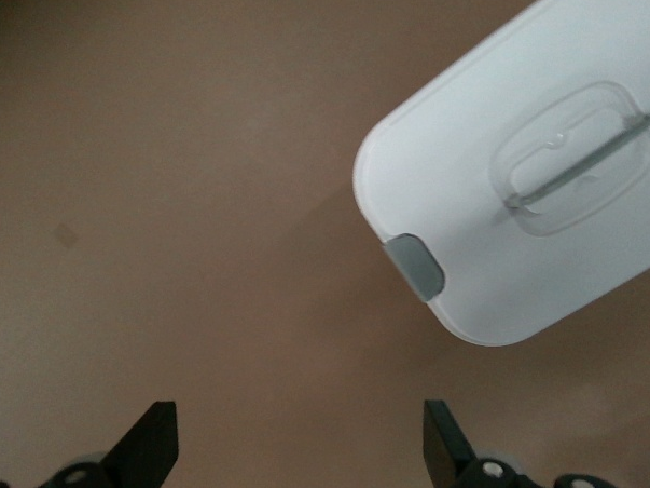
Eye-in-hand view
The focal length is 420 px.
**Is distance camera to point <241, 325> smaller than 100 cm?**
yes

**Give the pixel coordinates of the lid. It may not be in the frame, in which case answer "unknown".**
<486, 215>

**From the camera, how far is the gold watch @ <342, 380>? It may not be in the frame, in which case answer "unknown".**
unknown

